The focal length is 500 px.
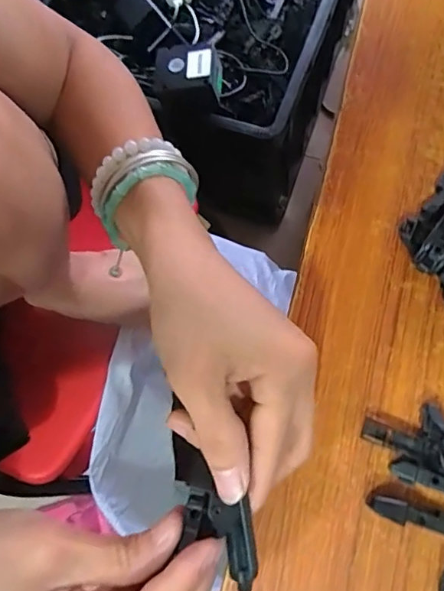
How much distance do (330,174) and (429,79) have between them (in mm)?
104

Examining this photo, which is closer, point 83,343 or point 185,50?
point 83,343

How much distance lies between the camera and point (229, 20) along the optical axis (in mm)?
774

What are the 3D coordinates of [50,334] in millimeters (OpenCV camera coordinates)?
(-174, 39, 537)

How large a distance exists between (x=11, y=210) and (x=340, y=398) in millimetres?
199

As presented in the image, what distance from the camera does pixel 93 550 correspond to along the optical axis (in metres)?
0.207

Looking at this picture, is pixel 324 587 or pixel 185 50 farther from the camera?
pixel 185 50

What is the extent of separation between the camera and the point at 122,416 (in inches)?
20.94

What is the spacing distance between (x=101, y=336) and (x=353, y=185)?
31.8 centimetres

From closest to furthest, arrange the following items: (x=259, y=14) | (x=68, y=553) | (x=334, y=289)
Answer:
1. (x=68, y=553)
2. (x=334, y=289)
3. (x=259, y=14)

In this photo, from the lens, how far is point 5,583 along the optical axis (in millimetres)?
192

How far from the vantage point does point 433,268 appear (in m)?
0.286

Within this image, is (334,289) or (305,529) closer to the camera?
(305,529)

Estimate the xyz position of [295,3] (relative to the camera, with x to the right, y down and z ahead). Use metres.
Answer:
(0.115, -0.452, 0.751)

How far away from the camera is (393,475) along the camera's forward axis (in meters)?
0.274

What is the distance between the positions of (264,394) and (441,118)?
238 mm

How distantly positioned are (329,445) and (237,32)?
27.07 inches

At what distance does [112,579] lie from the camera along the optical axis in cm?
20.5

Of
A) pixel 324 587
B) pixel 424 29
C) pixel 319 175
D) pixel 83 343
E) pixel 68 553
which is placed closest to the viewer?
pixel 68 553

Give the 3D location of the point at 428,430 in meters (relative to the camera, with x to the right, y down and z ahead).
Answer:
(0.114, 0.074, 0.269)

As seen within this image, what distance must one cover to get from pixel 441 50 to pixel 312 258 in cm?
17.9

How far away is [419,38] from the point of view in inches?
13.53

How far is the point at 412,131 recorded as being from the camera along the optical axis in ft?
1.061
